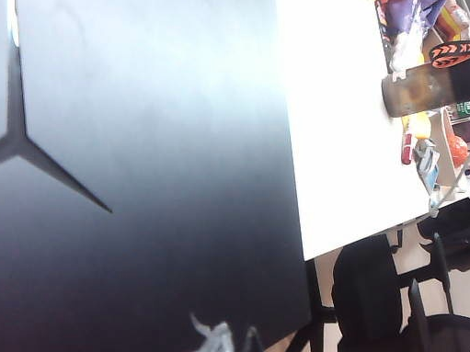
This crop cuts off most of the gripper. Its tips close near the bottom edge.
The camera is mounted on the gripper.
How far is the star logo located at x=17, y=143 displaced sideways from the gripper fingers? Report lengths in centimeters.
left 6.8 cm
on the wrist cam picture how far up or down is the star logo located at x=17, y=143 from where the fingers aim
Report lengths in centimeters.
up 2.7 cm
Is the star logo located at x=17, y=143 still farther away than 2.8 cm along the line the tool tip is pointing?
yes
